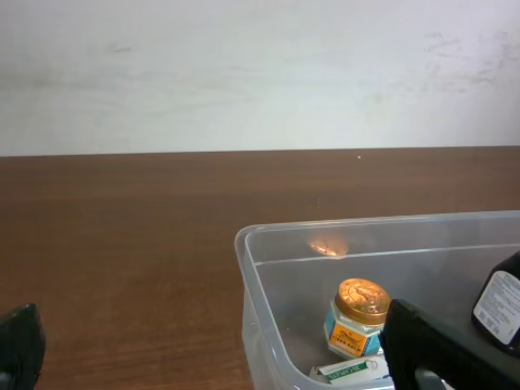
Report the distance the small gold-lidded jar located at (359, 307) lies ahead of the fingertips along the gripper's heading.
Around 0.123 m forward.

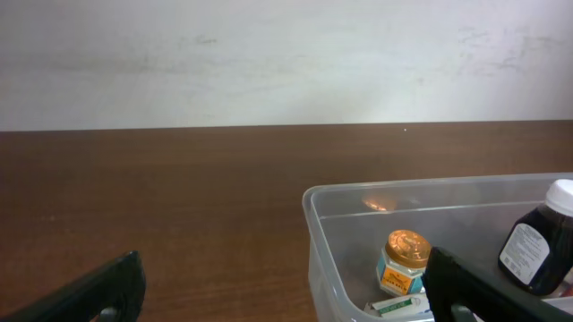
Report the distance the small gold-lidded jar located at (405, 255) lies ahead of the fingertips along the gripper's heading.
Around 0.120 m forward.

